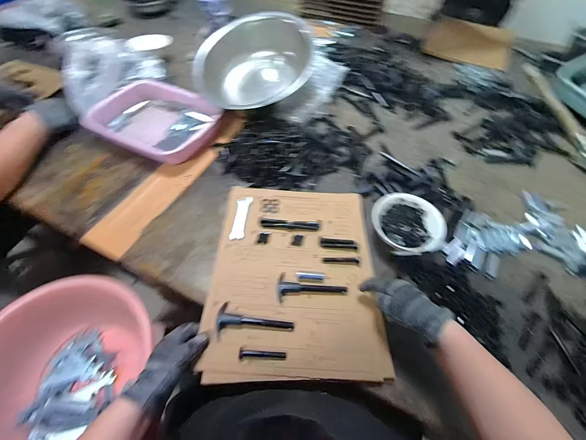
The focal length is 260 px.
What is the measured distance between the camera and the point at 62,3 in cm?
107.1

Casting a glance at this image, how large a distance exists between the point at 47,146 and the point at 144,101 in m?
0.284

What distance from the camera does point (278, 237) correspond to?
21.41 inches

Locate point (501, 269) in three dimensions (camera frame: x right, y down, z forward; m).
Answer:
(0.428, 0.103, 0.531)

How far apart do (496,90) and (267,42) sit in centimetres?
77.8

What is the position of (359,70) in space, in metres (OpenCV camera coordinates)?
(0.238, -0.532, 0.919)

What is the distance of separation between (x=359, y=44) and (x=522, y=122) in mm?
667

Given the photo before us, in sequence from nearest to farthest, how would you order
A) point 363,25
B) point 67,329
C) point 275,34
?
point 67,329
point 275,34
point 363,25

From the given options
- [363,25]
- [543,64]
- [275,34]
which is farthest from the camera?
[363,25]

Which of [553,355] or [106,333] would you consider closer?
[553,355]

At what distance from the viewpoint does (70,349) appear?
0.615 metres

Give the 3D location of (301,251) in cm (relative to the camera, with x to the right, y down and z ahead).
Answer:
(1.8, 6.4, 53.3)

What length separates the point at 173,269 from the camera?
510 mm

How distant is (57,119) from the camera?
2.431 ft

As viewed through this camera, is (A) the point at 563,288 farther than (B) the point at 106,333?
No

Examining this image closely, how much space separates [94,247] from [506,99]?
1.257 metres

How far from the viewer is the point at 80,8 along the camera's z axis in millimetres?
1106

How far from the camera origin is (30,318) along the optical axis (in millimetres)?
547

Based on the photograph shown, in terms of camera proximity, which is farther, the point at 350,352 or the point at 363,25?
the point at 363,25

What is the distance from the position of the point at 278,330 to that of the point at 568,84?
3.751ft

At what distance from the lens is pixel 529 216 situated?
1.984 ft

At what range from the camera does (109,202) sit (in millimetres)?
615

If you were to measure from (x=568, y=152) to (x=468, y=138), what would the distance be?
0.281m
